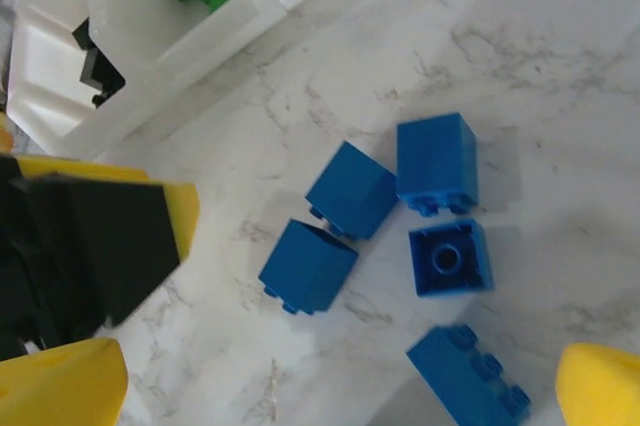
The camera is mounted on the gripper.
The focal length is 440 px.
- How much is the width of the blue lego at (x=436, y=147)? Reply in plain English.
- The blue lego at (x=436, y=147) is roughly 3.9 cm across.
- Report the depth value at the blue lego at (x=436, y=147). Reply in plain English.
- Along the camera's viewing axis, the blue lego at (x=436, y=147) is 20.7 cm out.
